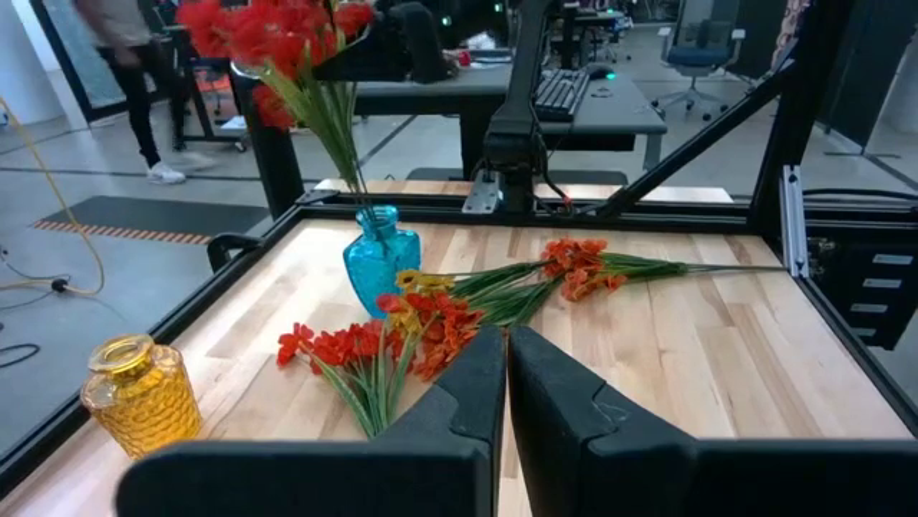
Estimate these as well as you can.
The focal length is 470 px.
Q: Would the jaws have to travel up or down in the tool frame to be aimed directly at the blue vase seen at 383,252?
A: Move down.
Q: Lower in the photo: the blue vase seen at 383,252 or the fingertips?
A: The fingertips are lower in the photo.
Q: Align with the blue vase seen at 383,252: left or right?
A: I'd say left.
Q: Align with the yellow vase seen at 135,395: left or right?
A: I'd say left.
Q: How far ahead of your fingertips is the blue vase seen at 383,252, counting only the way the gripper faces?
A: 379 mm more.
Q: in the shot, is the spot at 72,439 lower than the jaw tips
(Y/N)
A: Y.
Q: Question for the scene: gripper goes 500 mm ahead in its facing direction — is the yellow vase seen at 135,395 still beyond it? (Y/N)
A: N
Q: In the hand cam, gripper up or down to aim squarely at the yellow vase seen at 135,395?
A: Down, in the image.
